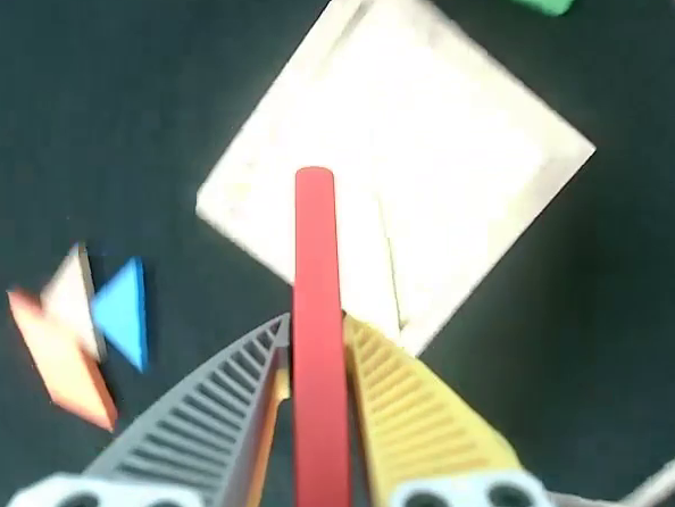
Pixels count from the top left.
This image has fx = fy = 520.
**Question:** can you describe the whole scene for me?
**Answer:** a two-fingered gripper, with one grey finger and one yellow finger, holds a long red stick. behind it there's a bright, pale square object on a dark surface. a few small flat shapes sit off to the left, and a bit of something green shows at the top edge.

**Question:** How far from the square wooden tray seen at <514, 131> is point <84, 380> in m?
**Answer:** 0.238

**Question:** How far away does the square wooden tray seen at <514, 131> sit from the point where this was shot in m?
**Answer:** 0.217

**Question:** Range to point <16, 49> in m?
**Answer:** 0.228

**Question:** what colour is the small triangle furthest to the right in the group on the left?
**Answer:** it's blue.

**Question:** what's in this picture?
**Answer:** a gripper is holding a long red stick over a dark surface, with a pale square object and a few small colourful shapes nearby.

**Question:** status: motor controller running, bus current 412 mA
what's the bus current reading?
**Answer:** the bus current is 412 mA.

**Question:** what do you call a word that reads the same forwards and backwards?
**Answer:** it's called a palindrome.

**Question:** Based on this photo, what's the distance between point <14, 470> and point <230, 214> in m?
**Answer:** 0.199

